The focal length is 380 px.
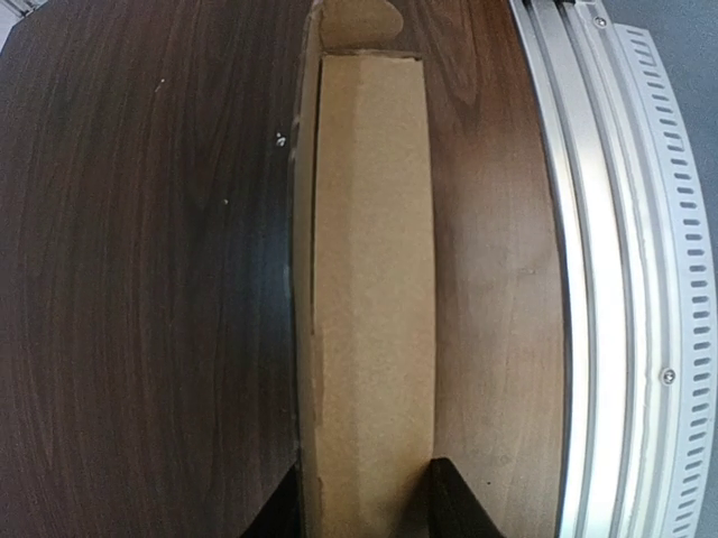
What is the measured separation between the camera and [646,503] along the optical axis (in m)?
0.17

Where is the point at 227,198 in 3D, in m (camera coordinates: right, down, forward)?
(-0.087, -0.051, 0.220)

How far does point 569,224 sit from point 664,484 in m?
0.18

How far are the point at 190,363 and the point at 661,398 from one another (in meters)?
0.29

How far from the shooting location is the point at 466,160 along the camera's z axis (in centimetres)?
21.5

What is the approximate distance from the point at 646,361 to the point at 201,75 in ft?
1.16

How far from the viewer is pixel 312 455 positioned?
0.237 ft

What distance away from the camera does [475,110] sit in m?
0.22

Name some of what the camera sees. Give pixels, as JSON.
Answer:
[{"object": "paper box", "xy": [370, 280]}]

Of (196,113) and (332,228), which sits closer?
(332,228)

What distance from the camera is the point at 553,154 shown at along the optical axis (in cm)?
20.9

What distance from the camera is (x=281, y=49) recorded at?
0.744 ft

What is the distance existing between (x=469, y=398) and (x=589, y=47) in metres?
0.26

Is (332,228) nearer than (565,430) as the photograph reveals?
Yes

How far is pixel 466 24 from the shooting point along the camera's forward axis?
0.22 m

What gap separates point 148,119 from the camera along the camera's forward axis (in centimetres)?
22.9

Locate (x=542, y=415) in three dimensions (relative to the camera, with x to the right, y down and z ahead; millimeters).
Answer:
(102, 79, 196)

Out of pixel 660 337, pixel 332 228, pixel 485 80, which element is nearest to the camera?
pixel 332 228
